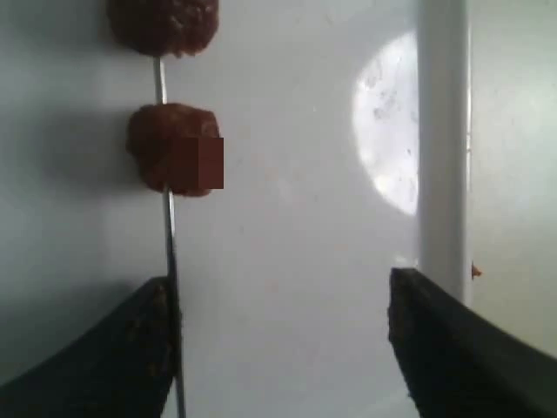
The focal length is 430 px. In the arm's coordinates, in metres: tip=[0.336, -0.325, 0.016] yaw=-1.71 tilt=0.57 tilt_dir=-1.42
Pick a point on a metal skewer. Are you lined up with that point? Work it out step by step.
Metal skewer: at (159, 64)
Where the gripper would land: (243, 274)
Offset right in the image ≈ -0.022 m
Offset up in the image ≈ 0.066 m
Image right, in the arm's axes = (cos(yaw), sin(yaw)) = (cos(-1.71), sin(-1.71)) = (-0.139, -0.990)
Image up, in the arm's axes = (-sin(yaw), cos(yaw)) = (0.990, -0.139)
Move = offset right · image right + offset up · image up = -0.022 · (-0.139, -0.990) + 0.066 · (0.990, -0.139) = (0.068, 0.013) m
Target = tip + move = (0.336, -0.325) + (0.068, 0.013) = (0.404, -0.312) m
Length of the move = √(0.068² + 0.013²) = 0.069 m
Lined up (within 0.02 m)? 0.069 ≥ 0.02, so no
